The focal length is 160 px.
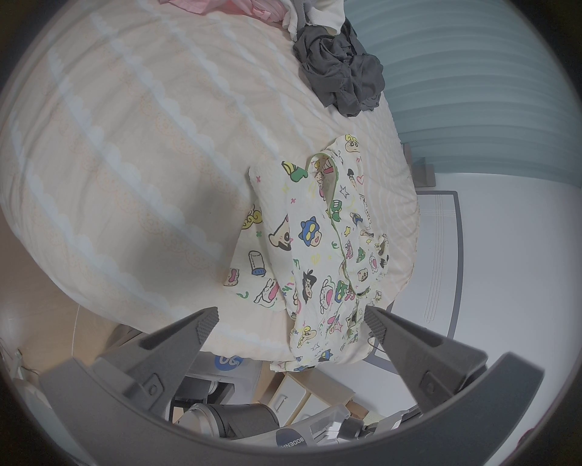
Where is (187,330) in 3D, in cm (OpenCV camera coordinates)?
(-4.8, 4.6, 5.8)

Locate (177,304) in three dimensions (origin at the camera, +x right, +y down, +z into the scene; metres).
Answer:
(-0.116, 0.074, 0.131)

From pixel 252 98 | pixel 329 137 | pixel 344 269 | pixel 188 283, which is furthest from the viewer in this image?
pixel 344 269

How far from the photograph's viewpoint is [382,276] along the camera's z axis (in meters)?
0.504

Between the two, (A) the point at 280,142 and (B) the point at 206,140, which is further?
(A) the point at 280,142

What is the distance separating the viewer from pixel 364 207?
370 mm

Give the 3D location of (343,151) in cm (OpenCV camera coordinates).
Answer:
(11.5, -17.4, 30.5)

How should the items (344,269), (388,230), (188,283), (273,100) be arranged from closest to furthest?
(188,283) → (273,100) → (344,269) → (388,230)

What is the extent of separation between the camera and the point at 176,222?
130 millimetres

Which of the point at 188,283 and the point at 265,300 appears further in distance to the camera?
the point at 265,300

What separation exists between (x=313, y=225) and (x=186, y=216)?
170 mm

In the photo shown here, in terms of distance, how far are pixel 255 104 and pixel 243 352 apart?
35.5 cm

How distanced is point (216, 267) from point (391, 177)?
31.14 inches

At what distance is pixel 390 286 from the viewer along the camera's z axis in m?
0.647

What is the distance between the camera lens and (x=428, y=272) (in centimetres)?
81.0

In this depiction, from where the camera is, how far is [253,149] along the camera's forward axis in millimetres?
182

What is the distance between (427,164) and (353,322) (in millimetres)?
1771

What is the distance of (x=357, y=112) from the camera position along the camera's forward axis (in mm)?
311

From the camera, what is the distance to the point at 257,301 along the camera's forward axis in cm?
19.1

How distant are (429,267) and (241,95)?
1267 millimetres

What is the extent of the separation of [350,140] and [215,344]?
0.440 metres

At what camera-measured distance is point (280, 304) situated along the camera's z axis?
0.216m

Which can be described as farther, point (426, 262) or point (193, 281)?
point (426, 262)
